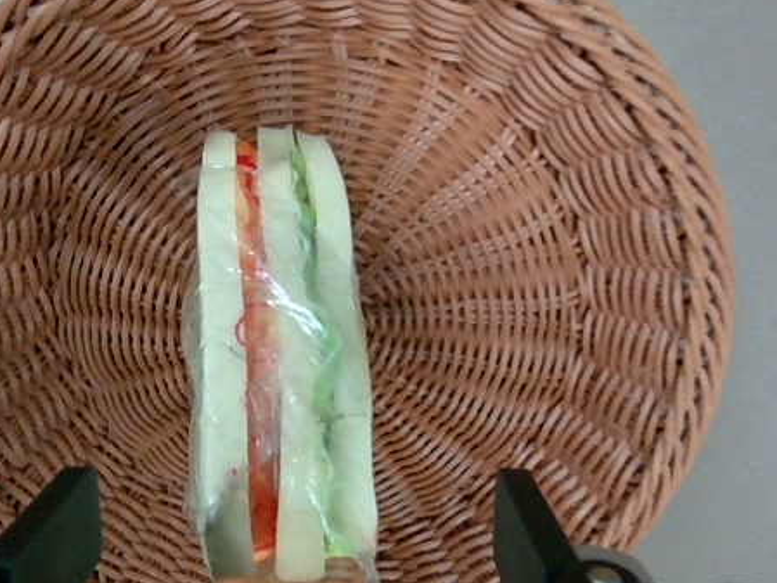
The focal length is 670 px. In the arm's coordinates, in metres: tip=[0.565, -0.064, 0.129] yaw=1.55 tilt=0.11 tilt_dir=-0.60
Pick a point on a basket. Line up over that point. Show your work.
Basket: pixel (539, 185)
Spot straight below the gripper: (309, 446)
Gap right in the picture ≈ 0.079 m
Gap up in the picture ≈ 0.055 m
Picture right, in the arm's axes = (cos(yaw), sin(yaw)) = (cos(1.55), sin(1.55)) = (0.021, 1.000)
Picture up, in the arm's axes = (-sin(yaw), cos(yaw)) = (-1.000, 0.021)
Move = gap right × picture right + gap up × picture up = 0.079 × (0.021, 1.000) + 0.055 × (-1.000, 0.021) = (-0.053, 0.080) m
Target = tip + move = (0.565, -0.064) + (-0.053, 0.080) = (0.512, 0.016) m
Length of the move = √((-0.053)² + 0.080²) = 0.096 m
Lined up to begin with (within 0.02 m)? 0.096 ≥ 0.02, so no
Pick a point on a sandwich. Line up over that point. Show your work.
Sandwich: pixel (276, 393)
Spot straight below the gripper: (309, 446)
Gap right in the picture ≈ -0.010 m
Gap up in the picture ≈ 0.011 m
Picture right, in the arm's axes = (cos(yaw), sin(yaw)) = (cos(1.55), sin(1.55)) = (0.021, 1.000)
Picture up, in the arm's axes = (-sin(yaw), cos(yaw)) = (-1.000, 0.021)
Move = gap right × picture right + gap up × picture up = -0.010 × (0.021, 1.000) + 0.011 × (-1.000, 0.021) = (-0.011, -0.010) m
Target = tip + move = (0.565, -0.064) + (-0.011, -0.010) = (0.554, -0.074) m
Length of the move = √((-0.011)² + (-0.010)²) = 0.015 m
Lined up to begin with (within 0.02 m)? 0.015 < 0.02, so yes
